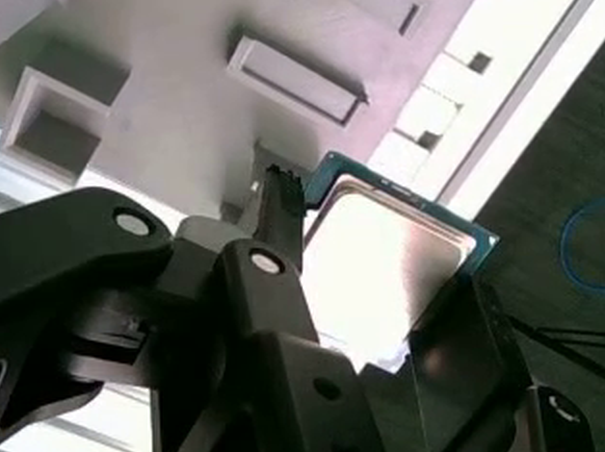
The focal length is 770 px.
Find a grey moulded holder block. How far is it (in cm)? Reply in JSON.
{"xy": [261, 66], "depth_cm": 30.7}
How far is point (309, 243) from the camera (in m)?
0.14
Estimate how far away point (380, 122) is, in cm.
33.2
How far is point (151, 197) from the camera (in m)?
0.35
